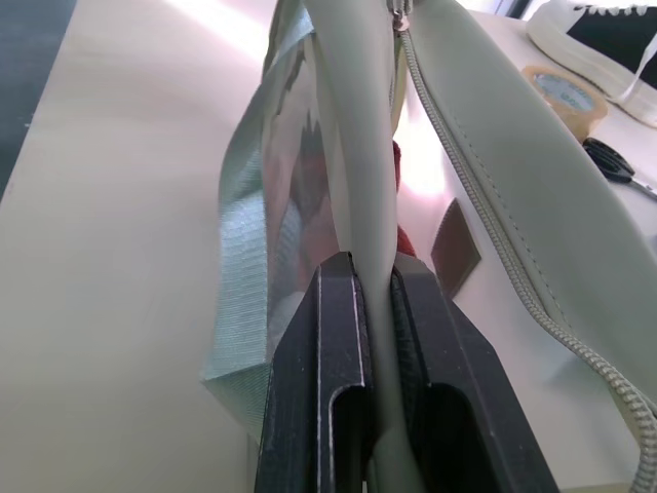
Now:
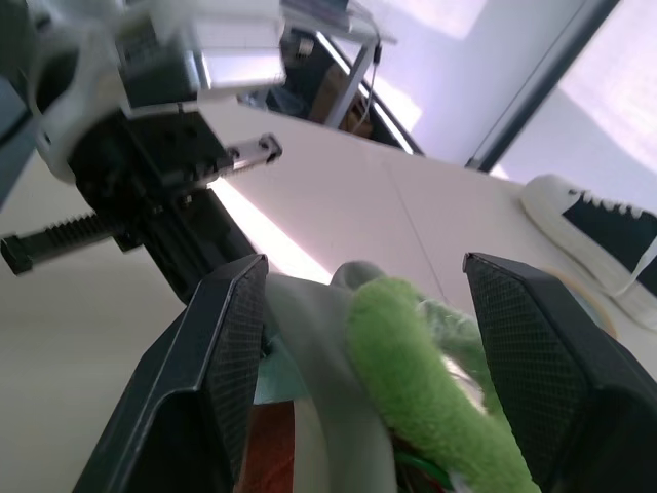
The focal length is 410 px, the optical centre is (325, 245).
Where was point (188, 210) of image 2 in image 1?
out of view
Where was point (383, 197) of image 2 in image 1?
hidden
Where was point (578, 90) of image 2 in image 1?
out of view
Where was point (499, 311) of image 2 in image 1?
on the gripper
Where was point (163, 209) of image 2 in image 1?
out of view
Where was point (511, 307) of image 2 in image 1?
on the gripper
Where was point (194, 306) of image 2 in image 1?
on the gripper
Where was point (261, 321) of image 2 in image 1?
on the gripper
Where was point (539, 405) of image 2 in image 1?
on the gripper
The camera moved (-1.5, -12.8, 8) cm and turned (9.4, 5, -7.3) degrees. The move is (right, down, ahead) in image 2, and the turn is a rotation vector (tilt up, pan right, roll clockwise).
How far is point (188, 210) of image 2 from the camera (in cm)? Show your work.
In image 1: out of view, so can't triangulate
Depth by eye ≈ 15.4 cm
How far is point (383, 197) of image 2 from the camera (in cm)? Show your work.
In image 1: hidden, so can't triangulate
Depth by eye ≈ 52.2 cm
